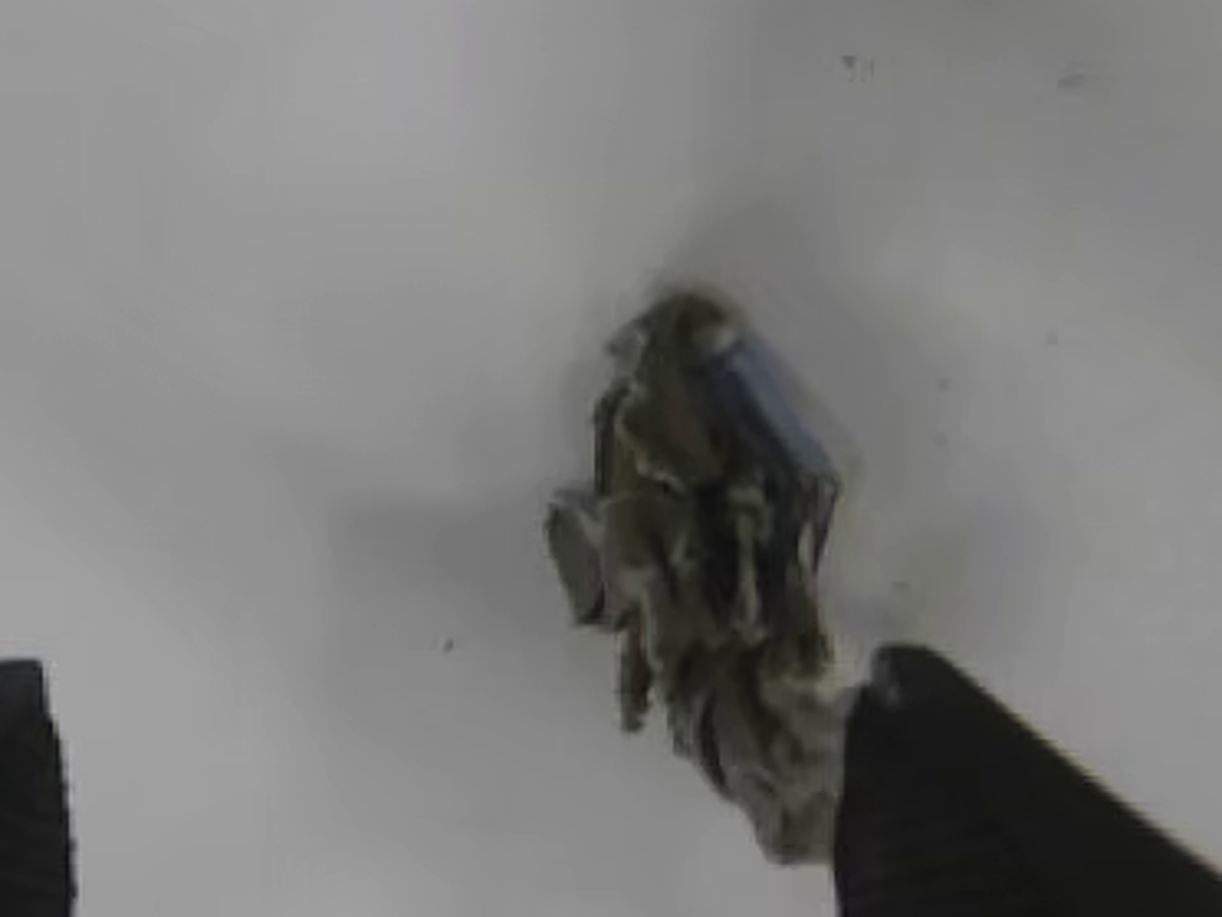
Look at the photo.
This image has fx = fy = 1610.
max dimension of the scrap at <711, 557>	44 millimeters.
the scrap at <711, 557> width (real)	25 millimeters.
